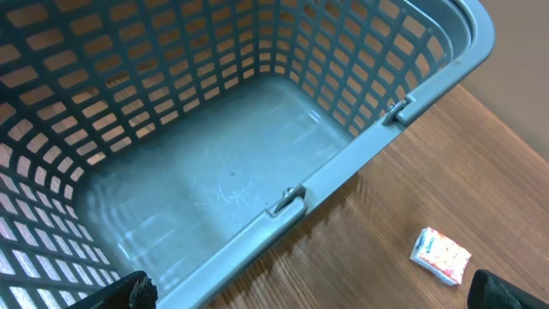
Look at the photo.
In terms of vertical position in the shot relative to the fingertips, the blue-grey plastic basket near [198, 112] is further up.
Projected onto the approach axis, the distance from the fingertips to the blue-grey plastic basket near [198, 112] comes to 396 mm.
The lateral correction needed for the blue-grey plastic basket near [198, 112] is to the left.
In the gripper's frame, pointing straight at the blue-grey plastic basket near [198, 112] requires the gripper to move down.
